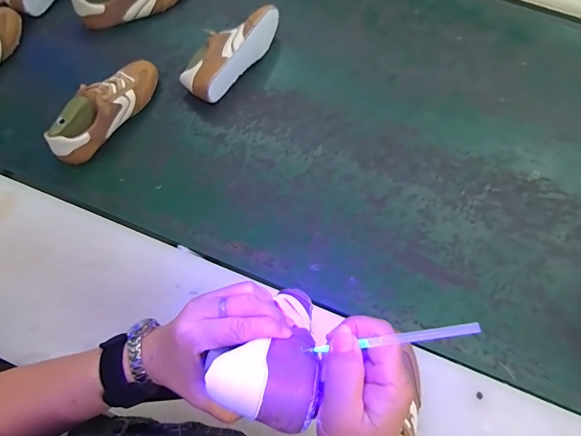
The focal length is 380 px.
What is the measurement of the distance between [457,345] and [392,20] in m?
0.720

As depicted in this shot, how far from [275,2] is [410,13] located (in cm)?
32.2

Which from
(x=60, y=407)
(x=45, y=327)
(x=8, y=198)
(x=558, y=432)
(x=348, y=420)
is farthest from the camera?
(x=8, y=198)

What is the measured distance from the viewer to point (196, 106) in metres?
0.789

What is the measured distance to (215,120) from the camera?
30.49 inches

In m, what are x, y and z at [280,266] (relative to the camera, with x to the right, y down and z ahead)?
(-0.016, 0.082, 0.653)

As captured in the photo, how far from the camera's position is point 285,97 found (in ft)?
2.630

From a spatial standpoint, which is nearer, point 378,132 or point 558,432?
point 558,432

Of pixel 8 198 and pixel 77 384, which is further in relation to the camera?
pixel 8 198

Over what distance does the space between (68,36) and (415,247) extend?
0.870 meters

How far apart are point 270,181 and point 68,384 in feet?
1.555

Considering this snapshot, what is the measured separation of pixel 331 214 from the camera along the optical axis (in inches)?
27.73

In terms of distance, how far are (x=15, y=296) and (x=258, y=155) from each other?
45.6 centimetres

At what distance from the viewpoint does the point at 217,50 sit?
0.752 metres

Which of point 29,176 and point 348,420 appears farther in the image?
point 29,176

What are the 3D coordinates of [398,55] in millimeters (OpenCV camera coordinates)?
(243, -365, 854)

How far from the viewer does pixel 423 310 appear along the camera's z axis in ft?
2.122

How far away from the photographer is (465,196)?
0.727 m

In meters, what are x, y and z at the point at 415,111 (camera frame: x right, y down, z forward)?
(0.259, -0.221, 0.792)

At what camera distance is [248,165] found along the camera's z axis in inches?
29.11

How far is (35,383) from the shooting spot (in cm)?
33.6

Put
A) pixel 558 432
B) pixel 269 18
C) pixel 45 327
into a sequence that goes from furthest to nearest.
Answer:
pixel 269 18
pixel 45 327
pixel 558 432

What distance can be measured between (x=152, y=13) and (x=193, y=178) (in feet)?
1.442
